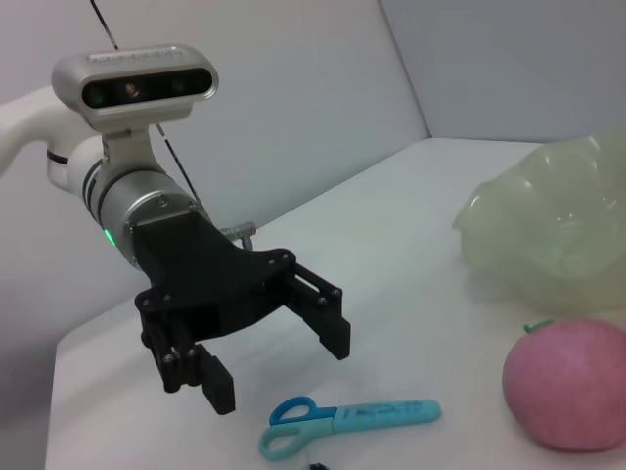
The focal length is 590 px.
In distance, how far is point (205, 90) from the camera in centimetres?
32.4

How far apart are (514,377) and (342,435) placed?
12.4cm

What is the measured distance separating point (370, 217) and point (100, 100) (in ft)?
1.40

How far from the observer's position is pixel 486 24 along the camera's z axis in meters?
0.66

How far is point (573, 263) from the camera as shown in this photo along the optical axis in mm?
433

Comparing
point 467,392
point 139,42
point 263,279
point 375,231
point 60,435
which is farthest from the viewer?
point 139,42

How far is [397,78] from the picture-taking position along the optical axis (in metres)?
0.87

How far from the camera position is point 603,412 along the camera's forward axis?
0.860ft

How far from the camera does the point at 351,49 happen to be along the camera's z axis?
2.753 ft

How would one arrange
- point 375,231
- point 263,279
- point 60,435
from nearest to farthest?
point 263,279, point 60,435, point 375,231

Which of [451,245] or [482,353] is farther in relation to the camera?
[451,245]

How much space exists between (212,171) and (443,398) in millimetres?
549

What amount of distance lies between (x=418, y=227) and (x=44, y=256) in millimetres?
479

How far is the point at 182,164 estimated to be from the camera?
813mm

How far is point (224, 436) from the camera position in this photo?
420mm

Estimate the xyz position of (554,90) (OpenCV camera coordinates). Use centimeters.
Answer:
(24.6, -15.3, 62.6)

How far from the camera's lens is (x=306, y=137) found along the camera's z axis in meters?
0.85

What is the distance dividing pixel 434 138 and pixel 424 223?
30.6cm

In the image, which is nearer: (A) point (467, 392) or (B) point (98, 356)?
(A) point (467, 392)

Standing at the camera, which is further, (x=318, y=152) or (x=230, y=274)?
(x=318, y=152)

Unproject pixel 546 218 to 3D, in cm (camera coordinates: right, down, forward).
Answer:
(18.0, -1.4, 47.5)

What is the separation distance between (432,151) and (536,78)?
20.9cm

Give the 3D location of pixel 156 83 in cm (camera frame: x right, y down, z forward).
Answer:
(-8.5, -8.0, 31.1)
